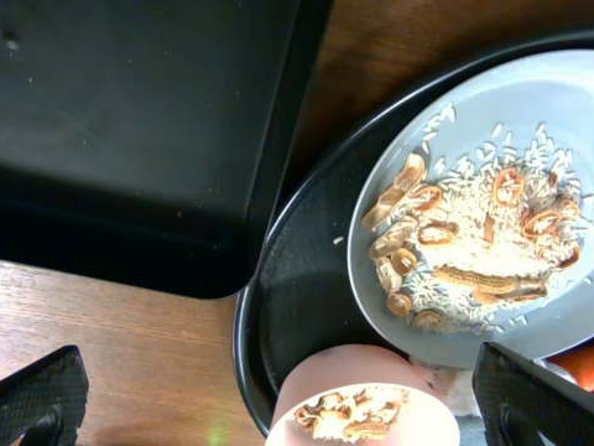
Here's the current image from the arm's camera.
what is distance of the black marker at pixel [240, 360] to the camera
I can't tell, because I don't see any black marker.
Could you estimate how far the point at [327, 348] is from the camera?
Somewhere near 27.0 centimeters.
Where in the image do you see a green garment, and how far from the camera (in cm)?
No green garment in view, so I can't say.
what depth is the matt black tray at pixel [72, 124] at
The matt black tray at pixel [72, 124] sits about 19.7 centimeters away.
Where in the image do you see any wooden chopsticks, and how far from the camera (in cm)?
I can't see the wooden chopsticks here.
